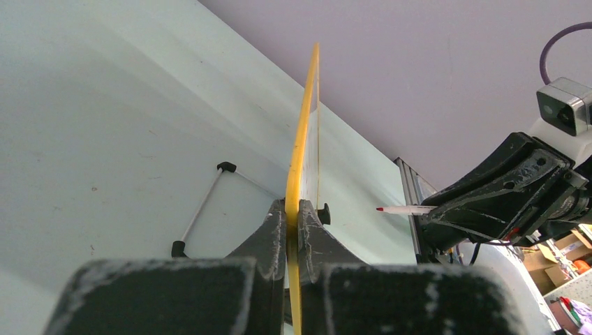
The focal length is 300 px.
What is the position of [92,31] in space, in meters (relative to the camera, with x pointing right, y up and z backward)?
(-0.277, 0.184, -0.400)

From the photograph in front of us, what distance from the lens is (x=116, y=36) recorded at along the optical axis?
424 millimetres

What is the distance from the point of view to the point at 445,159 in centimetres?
84.9

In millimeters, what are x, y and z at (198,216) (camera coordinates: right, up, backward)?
(-105, -51, -315)

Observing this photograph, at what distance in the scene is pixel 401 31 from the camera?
70.9 cm

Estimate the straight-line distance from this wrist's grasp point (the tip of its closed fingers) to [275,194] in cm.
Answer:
26.8

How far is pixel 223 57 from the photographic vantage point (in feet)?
1.946

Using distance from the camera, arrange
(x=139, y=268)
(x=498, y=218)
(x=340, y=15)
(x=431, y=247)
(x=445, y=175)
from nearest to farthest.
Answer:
(x=139, y=268) < (x=498, y=218) < (x=431, y=247) < (x=340, y=15) < (x=445, y=175)

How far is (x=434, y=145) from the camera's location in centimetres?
83.4

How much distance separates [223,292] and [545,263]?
10.311 feet

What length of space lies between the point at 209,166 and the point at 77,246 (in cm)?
16.7

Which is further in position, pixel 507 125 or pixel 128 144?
pixel 507 125

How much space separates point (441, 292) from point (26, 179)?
0.307 metres

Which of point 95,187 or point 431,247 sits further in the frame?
point 431,247

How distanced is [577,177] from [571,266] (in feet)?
9.175

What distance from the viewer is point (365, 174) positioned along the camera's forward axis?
0.663 metres

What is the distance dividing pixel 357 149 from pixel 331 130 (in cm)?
8.0

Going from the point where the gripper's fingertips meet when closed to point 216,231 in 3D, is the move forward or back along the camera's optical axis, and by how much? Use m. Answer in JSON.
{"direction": "forward", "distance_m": 0.166}

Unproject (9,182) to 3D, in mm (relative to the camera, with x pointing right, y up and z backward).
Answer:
(-220, -11, -227)

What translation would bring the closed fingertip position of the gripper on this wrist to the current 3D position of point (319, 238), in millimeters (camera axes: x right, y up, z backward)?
(8, -3, 57)

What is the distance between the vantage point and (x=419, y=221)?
64.3 centimetres

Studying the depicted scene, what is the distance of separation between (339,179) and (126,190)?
0.377 meters

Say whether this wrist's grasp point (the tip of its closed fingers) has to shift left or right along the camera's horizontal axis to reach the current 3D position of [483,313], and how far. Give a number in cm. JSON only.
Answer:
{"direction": "right", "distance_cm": 2.1}

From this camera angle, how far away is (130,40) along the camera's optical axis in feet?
1.443

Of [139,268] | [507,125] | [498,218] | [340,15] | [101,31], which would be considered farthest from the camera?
[507,125]

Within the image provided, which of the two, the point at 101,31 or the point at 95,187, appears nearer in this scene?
the point at 95,187

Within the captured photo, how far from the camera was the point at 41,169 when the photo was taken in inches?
9.71
